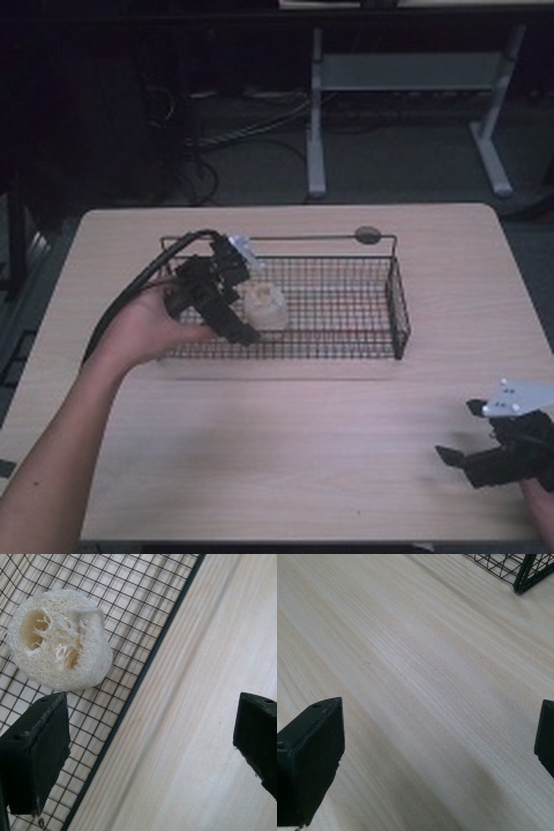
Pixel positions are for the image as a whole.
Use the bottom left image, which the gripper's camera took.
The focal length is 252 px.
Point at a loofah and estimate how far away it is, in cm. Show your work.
Pixel: (59, 641)
Edges: (47, 592), (70, 690)
Apparent span = sqrt((70 - 47)^2 + (690 - 592)^2) = 101 px
Real span: about 6.0 cm
Depth = focal length * real span / apparent span = 252 * 6.0 / 101 = 15.0 cm
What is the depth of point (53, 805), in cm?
21.6
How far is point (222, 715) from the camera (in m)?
0.225
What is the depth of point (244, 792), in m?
0.218
